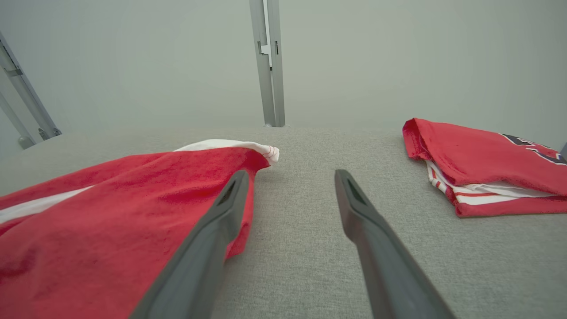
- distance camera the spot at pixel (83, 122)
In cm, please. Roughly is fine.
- ~92 centimetres.
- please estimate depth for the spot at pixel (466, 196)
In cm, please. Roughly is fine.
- ~22 centimetres.
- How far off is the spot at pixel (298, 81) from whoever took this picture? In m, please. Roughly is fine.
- ~0.68 metres.
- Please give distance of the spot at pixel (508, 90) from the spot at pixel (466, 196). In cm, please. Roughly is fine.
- ~62 centimetres.
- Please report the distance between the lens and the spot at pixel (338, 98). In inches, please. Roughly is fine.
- ~27 inches.
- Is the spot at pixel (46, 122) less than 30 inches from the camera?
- No.
